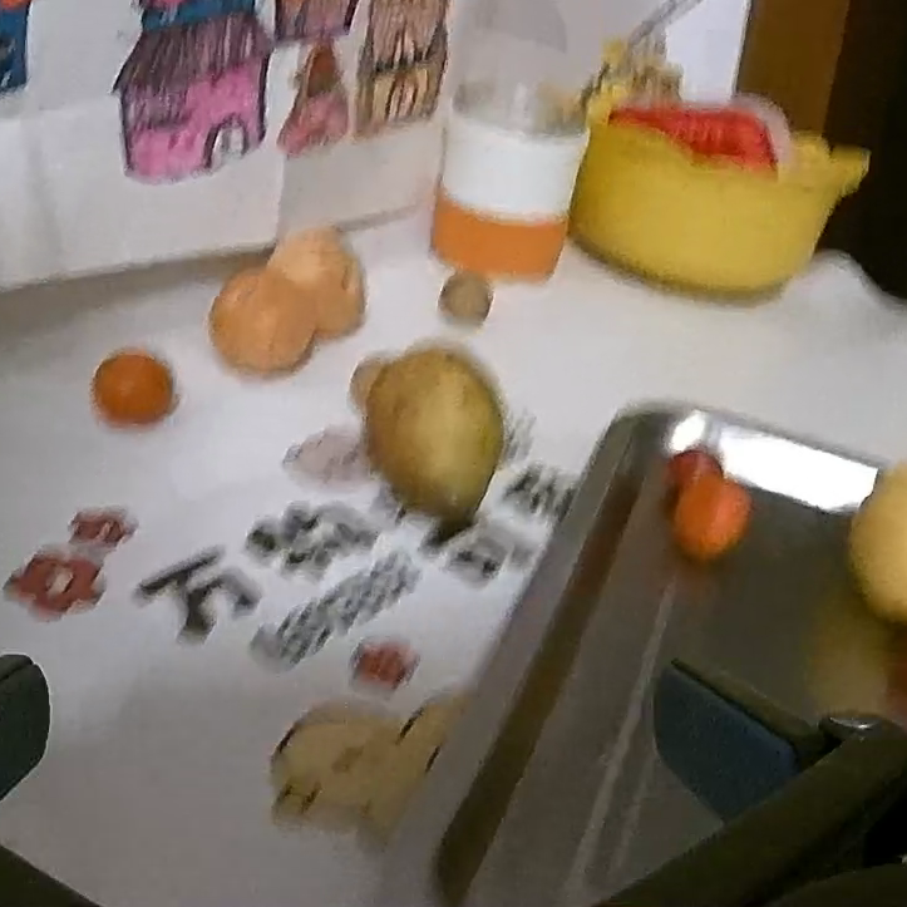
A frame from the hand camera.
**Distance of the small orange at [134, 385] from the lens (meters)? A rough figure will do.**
Approx. 0.36 m.

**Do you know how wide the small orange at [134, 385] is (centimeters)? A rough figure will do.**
Approx. 3 cm.

